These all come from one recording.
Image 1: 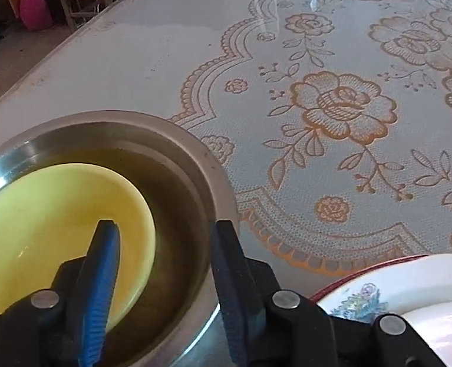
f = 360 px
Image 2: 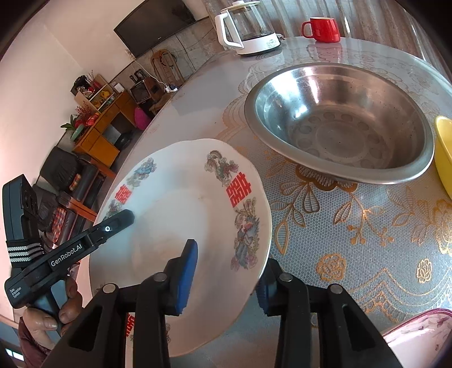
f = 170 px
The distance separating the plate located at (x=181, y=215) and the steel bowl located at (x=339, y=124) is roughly 19.5 centimetres.
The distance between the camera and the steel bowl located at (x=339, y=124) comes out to 14.7 centimetres.
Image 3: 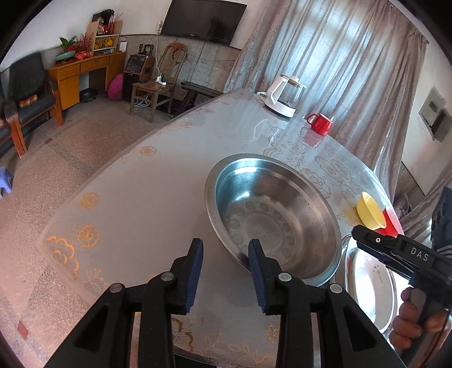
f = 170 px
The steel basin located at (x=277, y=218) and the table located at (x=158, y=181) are 17.0 centimetres apart.
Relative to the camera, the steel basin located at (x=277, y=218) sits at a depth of 23.9 centimetres.
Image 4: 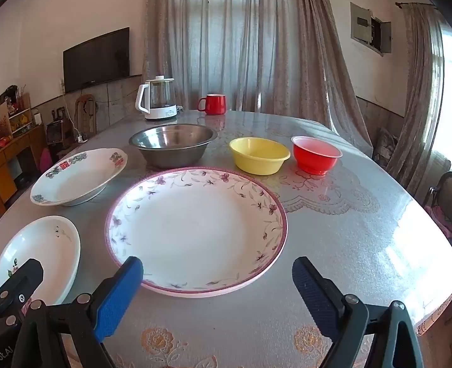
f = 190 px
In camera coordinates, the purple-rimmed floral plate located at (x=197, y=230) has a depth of 21.7 centimetres.
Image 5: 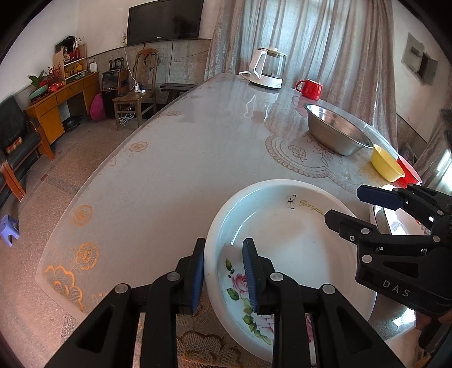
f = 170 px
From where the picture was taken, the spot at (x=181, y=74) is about 166.2 centimetres away.
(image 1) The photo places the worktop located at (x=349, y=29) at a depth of 35.8 centimetres.
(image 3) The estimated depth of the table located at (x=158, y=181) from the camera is 21.5 centimetres.
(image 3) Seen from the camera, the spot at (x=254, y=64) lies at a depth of 145.0 centimetres.
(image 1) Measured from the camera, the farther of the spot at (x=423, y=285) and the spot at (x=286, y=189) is the spot at (x=286, y=189).
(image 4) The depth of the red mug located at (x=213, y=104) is 76.3 centimetres.
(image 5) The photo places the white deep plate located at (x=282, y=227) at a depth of 14.9 centimetres.
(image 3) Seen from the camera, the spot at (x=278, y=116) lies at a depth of 61.4 centimetres.
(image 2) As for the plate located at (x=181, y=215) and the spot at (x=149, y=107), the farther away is the spot at (x=149, y=107).
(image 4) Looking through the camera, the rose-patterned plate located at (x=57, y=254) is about 15.1 centimetres away.
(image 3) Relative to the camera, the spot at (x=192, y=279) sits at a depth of 8.0 centimetres.
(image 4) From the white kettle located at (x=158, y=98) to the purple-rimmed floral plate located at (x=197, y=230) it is 63.7 centimetres.
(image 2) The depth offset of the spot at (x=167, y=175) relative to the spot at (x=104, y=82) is -172.6 centimetres.
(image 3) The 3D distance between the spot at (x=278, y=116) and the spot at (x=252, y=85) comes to 133.7 centimetres.
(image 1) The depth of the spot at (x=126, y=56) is 36.2 centimetres.
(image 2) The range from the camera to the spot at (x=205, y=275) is 12.0 centimetres.
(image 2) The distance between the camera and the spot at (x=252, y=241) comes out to 9.7 centimetres.
